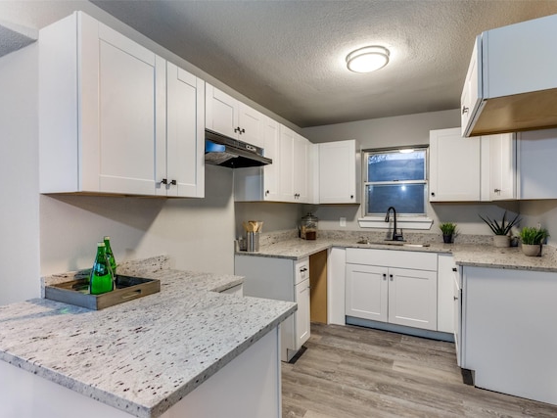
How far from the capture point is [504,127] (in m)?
1.95

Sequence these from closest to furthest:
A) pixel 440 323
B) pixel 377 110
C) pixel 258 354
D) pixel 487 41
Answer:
1. pixel 258 354
2. pixel 487 41
3. pixel 440 323
4. pixel 377 110

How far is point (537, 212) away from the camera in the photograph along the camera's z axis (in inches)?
98.8

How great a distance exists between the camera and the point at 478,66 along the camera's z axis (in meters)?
1.46

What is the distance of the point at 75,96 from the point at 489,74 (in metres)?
1.92

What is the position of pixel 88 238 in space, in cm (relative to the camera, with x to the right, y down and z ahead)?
(-101, 16, 159)

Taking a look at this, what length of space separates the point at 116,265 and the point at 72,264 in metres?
0.24

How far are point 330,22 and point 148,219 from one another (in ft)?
5.57

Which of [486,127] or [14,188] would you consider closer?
[14,188]

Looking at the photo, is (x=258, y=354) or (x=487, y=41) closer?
(x=258, y=354)

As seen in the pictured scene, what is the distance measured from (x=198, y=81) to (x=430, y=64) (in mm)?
1795

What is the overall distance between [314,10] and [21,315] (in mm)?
2055

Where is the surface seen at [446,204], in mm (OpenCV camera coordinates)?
(1971, -57, 3366)

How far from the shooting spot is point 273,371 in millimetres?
1197

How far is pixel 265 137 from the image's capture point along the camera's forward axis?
2.65m

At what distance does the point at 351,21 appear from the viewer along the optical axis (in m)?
1.78

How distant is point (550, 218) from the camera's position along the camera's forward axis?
87.6 inches

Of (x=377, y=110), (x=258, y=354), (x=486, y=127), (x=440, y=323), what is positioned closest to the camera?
(x=258, y=354)

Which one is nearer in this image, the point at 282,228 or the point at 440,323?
the point at 440,323

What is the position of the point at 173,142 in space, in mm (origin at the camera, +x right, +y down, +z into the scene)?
(-593, -378, 1677)

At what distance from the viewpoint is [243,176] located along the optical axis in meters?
2.70

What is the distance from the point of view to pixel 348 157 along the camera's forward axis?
11.7ft

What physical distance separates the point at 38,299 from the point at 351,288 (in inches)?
105
